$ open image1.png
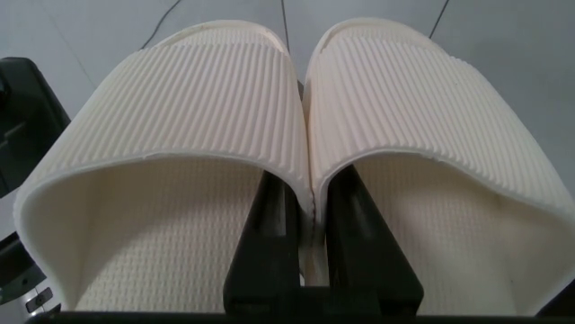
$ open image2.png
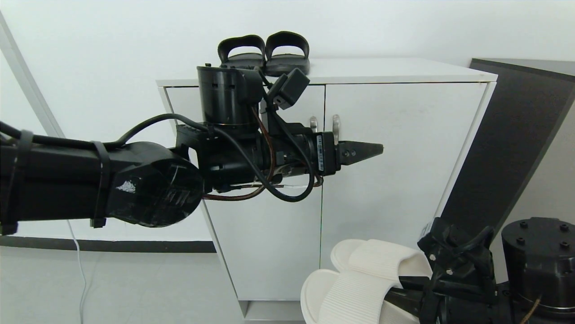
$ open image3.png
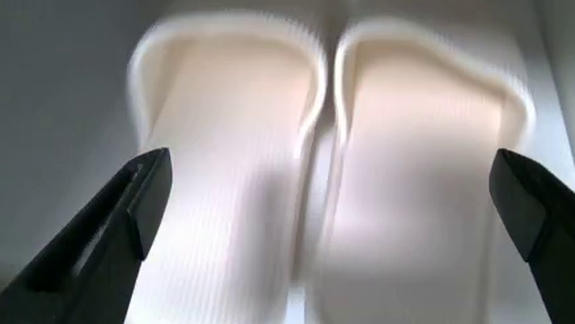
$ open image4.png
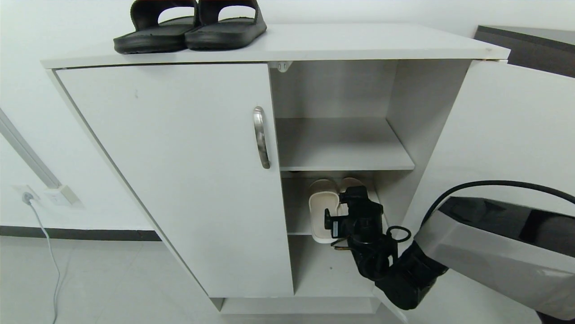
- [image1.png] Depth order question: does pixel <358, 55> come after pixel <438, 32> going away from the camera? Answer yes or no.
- no
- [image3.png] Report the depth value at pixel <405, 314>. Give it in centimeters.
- 15.8 centimetres
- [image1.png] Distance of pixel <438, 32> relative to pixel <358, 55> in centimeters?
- 36.8 centimetres
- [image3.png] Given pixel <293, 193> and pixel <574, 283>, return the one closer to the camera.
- pixel <574, 283>
